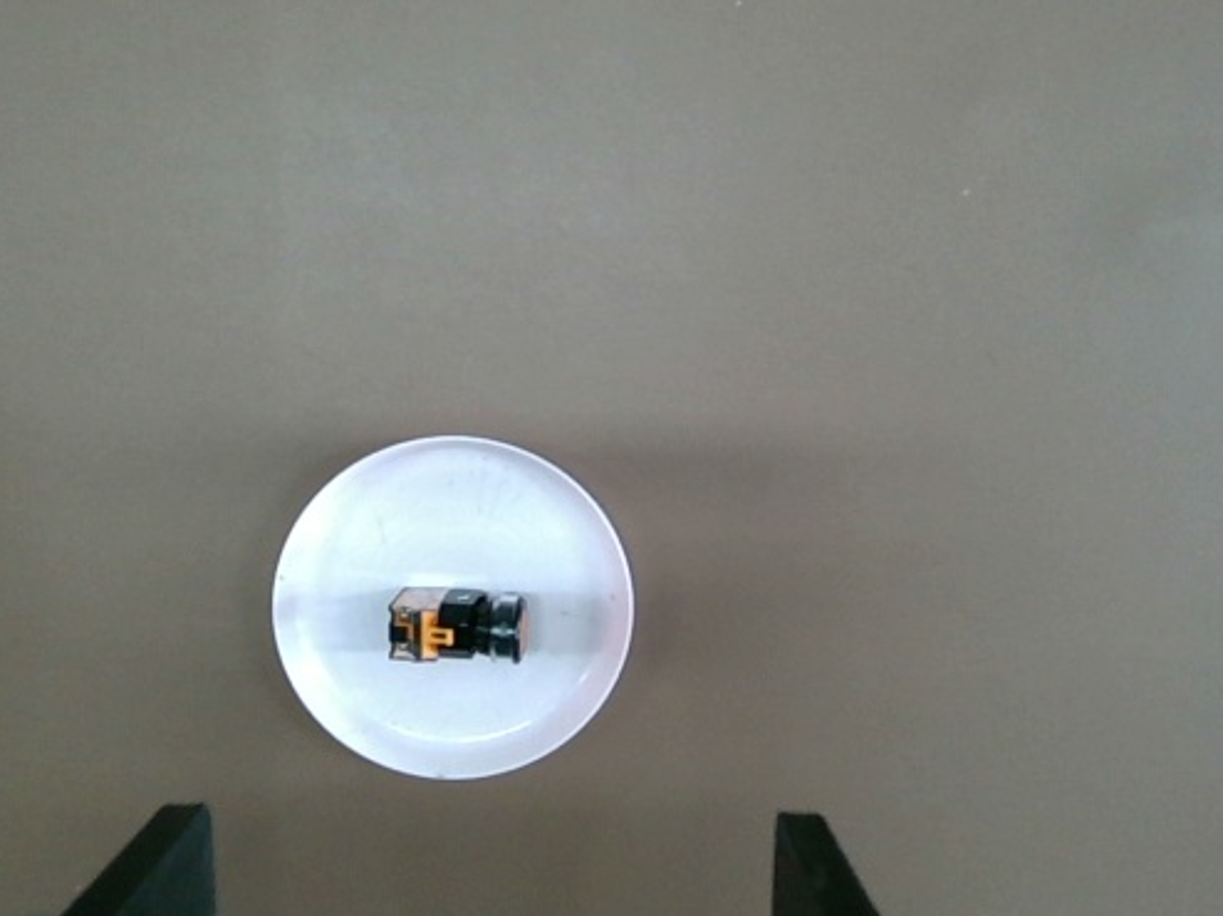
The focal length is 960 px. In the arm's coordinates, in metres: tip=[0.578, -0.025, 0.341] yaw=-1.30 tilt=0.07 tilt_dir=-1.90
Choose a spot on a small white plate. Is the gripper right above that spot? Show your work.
Small white plate: pixel (474, 513)
Where the gripper would land: (500, 501)
Gap right in the picture ≈ -0.013 m
Gap up in the picture ≈ -0.007 m
Picture right, in the arm's axes = (cos(yaw), sin(yaw)) = (cos(-1.30), sin(-1.30)) = (0.267, -0.964)
Picture up, in the arm's axes = (-sin(yaw), cos(yaw)) = (0.964, 0.267)
Move = gap right × picture right + gap up × picture up = -0.013 × (0.267, -0.964) + (-0.007) × (0.964, 0.267) = (-0.010, 0.011) m
Target = tip + move = (0.578, -0.025) + (-0.010, 0.011) = (0.568, -0.014) m
Length of the move = √((-0.010)² + 0.011²) = 0.015 m
Lined up (within 0.02 m)? 0.015 < 0.02, so yes
